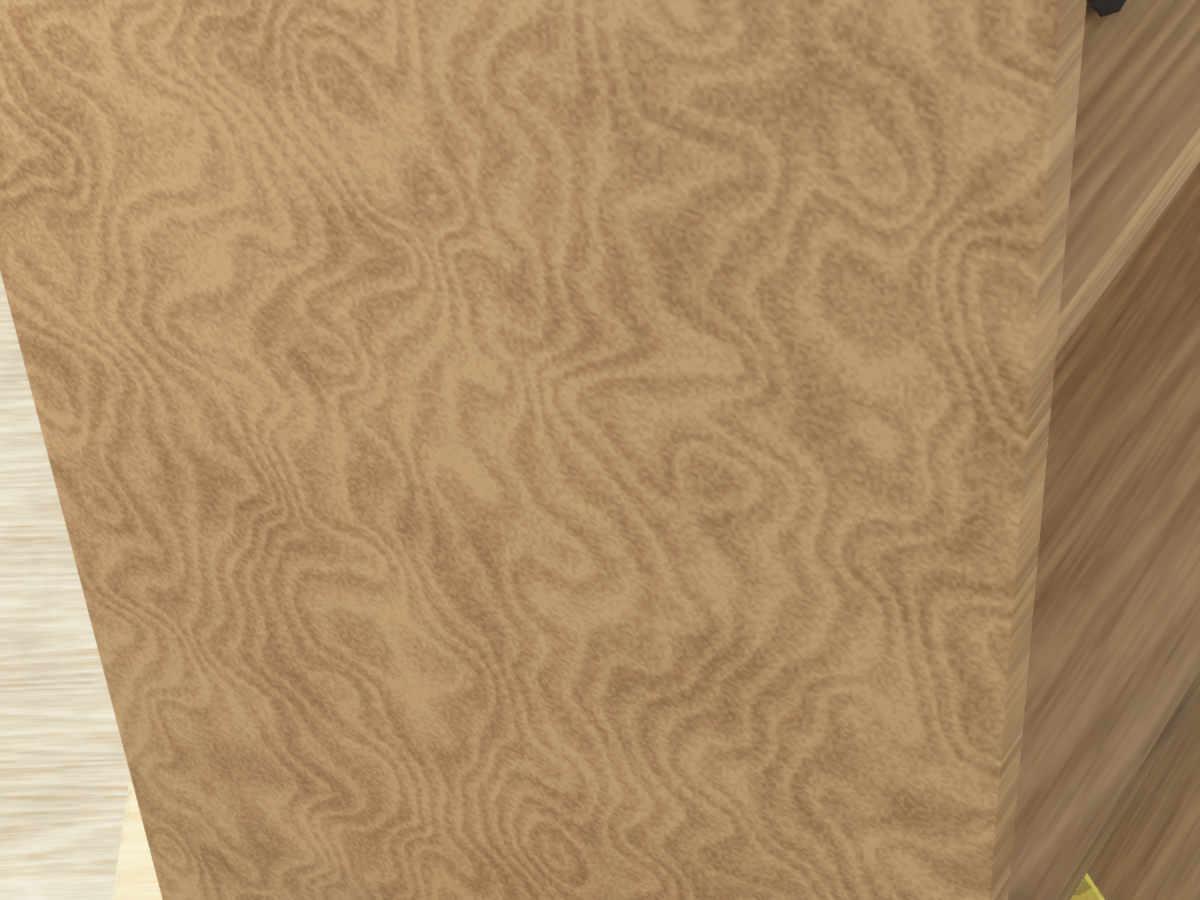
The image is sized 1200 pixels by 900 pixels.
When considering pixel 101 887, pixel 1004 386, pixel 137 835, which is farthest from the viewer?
pixel 101 887

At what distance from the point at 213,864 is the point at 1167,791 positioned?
11.15 inches

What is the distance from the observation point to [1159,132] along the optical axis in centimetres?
47.1

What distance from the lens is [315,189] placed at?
50.7cm

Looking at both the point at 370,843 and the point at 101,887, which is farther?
the point at 101,887

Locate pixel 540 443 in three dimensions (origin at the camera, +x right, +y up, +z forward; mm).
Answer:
(-11, 1, 518)

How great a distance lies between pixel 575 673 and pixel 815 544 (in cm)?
8.3

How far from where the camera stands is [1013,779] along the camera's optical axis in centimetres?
51.5

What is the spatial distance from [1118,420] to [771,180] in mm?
256

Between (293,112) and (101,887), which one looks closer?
(293,112)

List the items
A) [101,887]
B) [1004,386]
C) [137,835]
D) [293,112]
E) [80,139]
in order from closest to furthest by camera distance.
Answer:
[1004,386], [293,112], [80,139], [137,835], [101,887]

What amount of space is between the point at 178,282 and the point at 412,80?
9.5 centimetres

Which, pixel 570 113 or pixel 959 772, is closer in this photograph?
pixel 570 113

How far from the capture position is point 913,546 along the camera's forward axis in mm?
479

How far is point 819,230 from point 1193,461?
24.9cm

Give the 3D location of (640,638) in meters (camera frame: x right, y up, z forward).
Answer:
(0.008, -0.035, 0.540)

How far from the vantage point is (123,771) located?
2.050 m

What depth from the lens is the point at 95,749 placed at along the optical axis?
206.5 centimetres

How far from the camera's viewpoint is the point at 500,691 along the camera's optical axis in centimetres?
57.9

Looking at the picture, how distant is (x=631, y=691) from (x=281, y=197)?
0.384 feet

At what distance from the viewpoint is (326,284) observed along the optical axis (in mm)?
523

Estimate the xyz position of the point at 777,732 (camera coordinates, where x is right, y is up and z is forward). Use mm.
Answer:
(33, -52, 535)

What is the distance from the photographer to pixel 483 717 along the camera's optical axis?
58.9 cm
